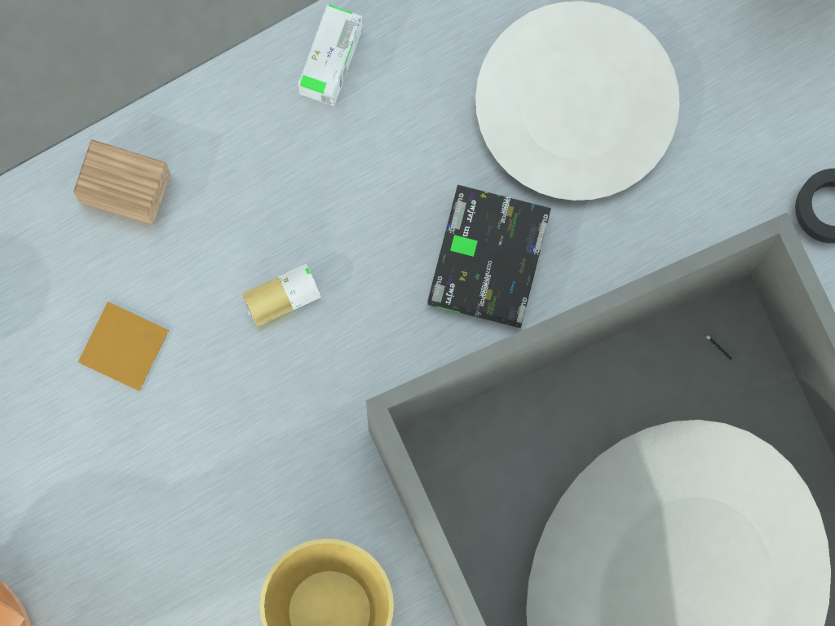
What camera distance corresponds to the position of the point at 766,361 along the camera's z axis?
2.014 metres

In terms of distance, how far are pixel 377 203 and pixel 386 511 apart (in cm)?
21.9

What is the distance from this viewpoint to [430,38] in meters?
2.051

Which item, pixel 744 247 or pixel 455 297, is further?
pixel 455 297

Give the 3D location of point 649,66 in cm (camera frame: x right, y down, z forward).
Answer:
(16.5, -17.6, 203.7)

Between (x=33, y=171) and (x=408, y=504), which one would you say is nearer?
(x=408, y=504)

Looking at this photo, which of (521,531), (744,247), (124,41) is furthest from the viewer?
(124,41)

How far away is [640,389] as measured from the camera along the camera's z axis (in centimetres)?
201.1

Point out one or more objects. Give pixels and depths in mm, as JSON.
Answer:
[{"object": "battery", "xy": [280, 295], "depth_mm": 1996}, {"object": "block", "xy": [121, 182], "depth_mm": 1992}]

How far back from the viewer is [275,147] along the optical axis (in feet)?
6.687

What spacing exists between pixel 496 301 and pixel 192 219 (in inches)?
8.85

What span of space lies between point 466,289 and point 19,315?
31.7 centimetres

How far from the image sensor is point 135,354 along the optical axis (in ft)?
6.597

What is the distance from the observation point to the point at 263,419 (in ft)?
6.590

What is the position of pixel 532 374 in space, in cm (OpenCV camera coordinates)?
(8.1, 4.3, 201.2)

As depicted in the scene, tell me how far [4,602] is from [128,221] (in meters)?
0.284

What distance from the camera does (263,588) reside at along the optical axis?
190.3 centimetres

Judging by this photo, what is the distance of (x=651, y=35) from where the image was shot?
2037 millimetres
